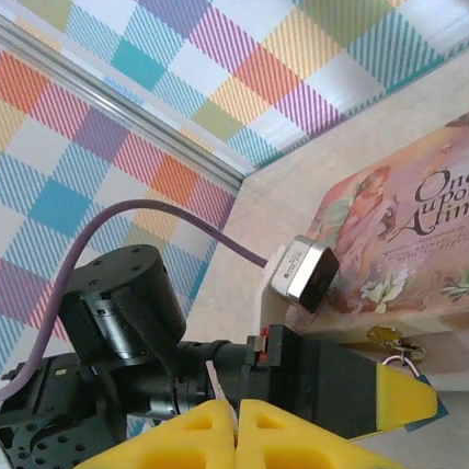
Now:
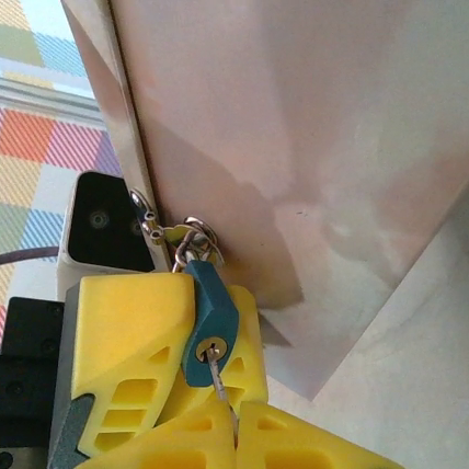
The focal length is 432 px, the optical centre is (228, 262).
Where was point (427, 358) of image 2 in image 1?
hidden
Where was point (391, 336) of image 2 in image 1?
hidden
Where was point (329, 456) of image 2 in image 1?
on the gripper
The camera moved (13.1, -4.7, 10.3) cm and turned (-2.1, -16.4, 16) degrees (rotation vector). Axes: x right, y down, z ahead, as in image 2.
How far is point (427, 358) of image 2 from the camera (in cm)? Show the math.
Match in image 1: hidden, so can't triangulate
Depth: about 25.8 cm
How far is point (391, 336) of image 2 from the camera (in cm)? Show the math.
Match in image 1: hidden, so can't triangulate
Depth: about 30.2 cm
